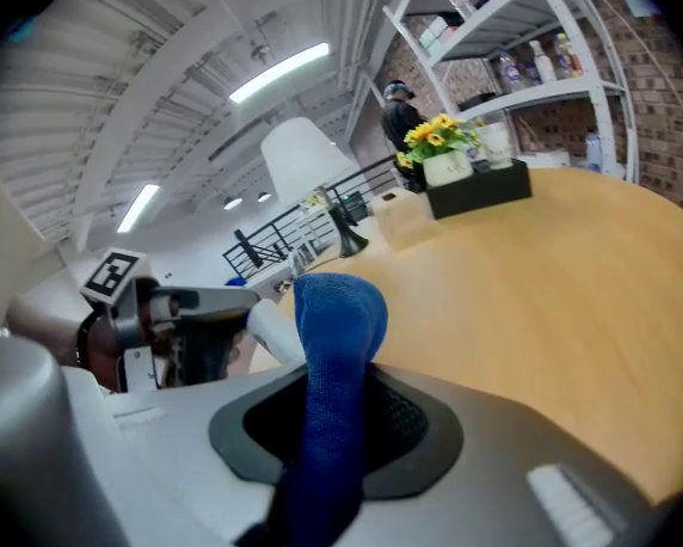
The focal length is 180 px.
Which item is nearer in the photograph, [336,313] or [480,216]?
[336,313]

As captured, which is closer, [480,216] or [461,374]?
[461,374]

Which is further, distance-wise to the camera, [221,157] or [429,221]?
[221,157]

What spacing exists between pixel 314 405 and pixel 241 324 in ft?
0.435

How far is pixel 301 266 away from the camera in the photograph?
2678mm

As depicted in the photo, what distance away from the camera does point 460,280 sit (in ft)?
0.766

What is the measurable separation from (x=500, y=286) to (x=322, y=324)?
0.233m

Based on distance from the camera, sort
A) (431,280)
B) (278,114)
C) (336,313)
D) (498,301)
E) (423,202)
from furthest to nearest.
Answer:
(278,114) > (423,202) > (431,280) > (498,301) > (336,313)

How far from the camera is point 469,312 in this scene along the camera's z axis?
186 millimetres

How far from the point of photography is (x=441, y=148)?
0.369m

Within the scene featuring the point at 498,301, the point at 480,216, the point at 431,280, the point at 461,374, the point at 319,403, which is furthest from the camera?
the point at 480,216

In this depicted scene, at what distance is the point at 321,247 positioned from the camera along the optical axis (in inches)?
127.60

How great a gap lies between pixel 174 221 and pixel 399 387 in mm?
5232

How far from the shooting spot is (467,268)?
243 mm

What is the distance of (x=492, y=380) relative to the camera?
0.118m

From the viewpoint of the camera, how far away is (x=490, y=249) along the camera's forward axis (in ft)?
0.805

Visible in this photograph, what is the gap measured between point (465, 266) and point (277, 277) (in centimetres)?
323.4

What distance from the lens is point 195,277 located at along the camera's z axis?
3.422 m

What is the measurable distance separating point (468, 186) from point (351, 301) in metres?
0.435

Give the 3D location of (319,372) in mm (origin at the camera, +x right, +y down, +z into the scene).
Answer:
(-10, 45, 77)

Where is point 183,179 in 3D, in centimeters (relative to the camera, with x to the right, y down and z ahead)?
(-315.7, -188.3, 268.0)

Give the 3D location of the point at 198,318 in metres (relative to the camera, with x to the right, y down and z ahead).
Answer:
(-0.127, 0.040, 0.134)

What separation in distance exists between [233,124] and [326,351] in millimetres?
3829
